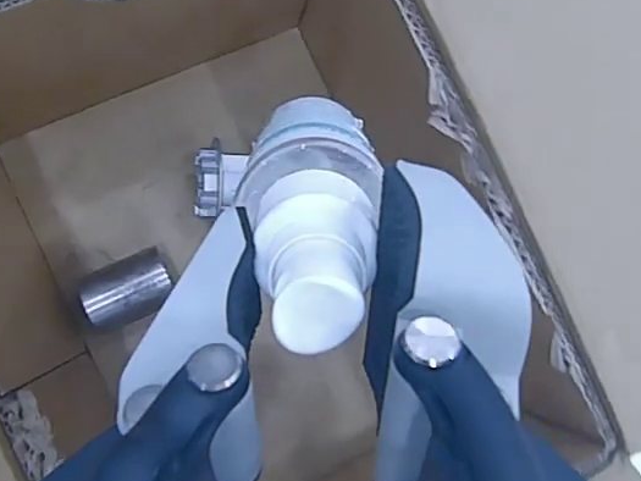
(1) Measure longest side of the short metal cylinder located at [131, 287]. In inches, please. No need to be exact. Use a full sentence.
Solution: The physical length of the short metal cylinder located at [131, 287] comes to roughly 2 inches.
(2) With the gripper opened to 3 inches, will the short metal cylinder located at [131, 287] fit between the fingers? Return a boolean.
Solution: True
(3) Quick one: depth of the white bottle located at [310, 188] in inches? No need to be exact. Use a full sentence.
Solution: Seen from the camera, the white bottle located at [310, 188] lies at a depth of 5 inches.
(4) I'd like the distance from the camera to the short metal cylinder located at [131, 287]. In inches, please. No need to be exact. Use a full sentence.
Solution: The z-distance from the camera to the short metal cylinder located at [131, 287] is 14 inches.
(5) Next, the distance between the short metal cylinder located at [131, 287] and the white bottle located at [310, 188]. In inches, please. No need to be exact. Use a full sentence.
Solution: Going straight from the short metal cylinder located at [131, 287] to the white bottle located at [310, 188] covers 10 inches.
